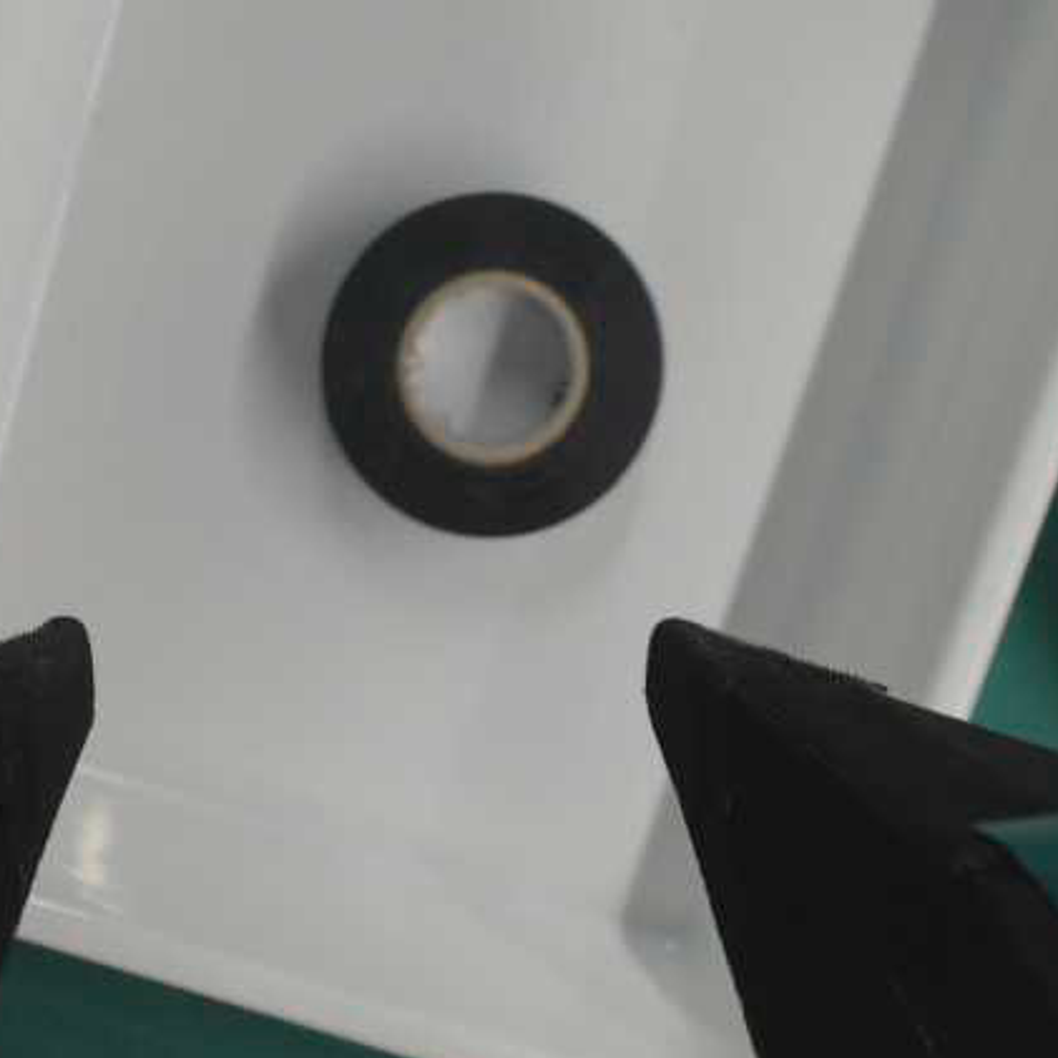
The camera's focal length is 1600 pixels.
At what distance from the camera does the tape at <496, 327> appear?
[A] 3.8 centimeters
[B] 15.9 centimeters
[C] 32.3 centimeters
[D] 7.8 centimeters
C

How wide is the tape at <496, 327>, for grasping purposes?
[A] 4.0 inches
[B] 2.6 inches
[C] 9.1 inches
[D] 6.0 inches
B

